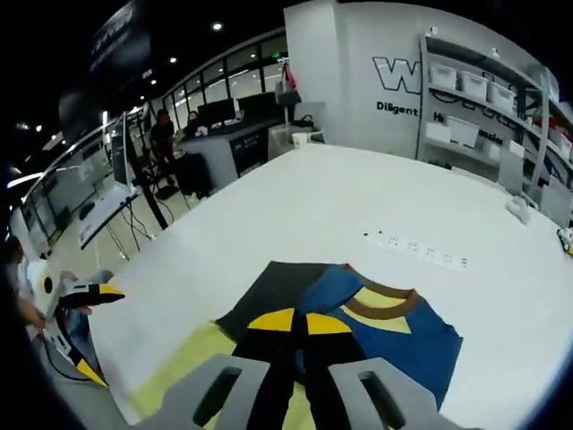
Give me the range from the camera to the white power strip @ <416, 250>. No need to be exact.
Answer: 32 cm
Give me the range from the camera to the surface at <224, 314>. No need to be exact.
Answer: 25 cm
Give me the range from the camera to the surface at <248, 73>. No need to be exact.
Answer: 280 cm
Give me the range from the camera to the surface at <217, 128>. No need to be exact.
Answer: 230 cm
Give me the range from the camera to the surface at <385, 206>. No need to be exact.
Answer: 44 cm
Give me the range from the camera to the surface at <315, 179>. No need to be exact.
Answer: 59 cm
